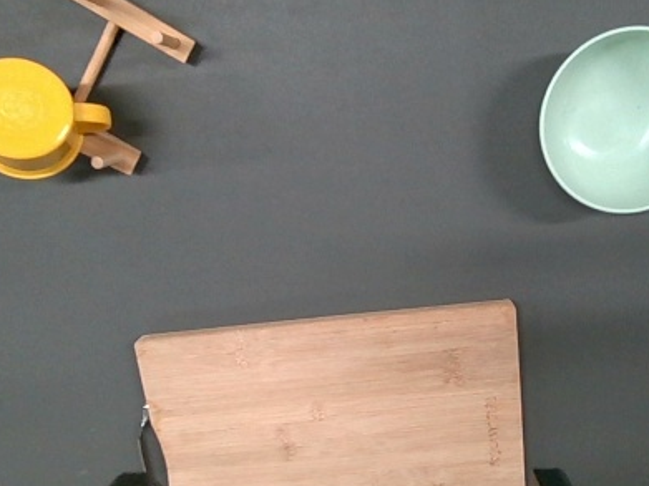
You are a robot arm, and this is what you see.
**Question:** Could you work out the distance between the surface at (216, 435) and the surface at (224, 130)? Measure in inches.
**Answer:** 10.6

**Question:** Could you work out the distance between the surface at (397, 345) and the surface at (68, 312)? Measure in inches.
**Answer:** 11.4

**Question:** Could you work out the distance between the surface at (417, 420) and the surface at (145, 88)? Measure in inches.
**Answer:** 14.3

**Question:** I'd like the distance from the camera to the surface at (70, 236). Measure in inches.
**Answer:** 22.4

